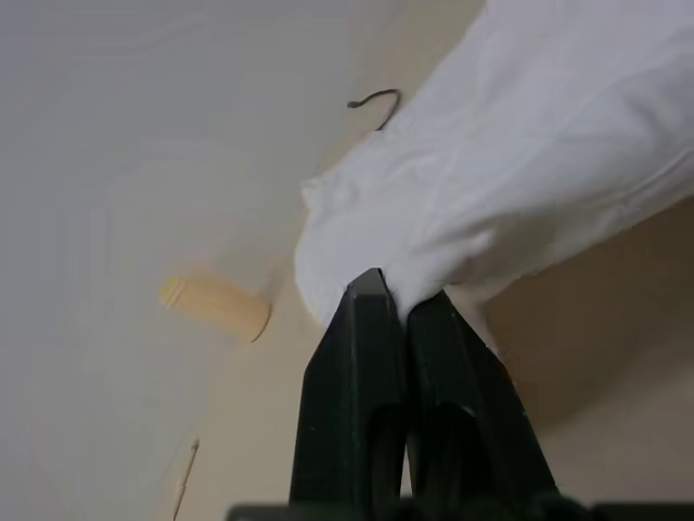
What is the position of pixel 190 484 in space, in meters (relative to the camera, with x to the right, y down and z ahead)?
(-0.191, 0.274, 0.520)

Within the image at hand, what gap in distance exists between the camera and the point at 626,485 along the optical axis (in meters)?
0.152

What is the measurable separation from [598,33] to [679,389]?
12.6cm

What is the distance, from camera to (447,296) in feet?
0.237

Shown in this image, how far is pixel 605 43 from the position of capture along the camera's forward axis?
124mm

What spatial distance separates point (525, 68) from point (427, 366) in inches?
5.56

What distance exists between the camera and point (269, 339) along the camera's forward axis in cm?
51.8

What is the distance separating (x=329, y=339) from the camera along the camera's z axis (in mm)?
70

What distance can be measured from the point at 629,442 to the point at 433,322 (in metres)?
0.139

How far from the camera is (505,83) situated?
165 millimetres

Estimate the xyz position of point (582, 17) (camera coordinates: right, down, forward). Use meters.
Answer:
(0.083, -0.085, 0.148)

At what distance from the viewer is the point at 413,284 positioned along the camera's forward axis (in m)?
0.074

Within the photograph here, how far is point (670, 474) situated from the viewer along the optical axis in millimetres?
143

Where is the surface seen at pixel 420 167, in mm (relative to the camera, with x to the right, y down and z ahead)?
(28, -36, 163)

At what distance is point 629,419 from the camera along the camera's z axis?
16.0 centimetres

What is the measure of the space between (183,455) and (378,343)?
0.612 m
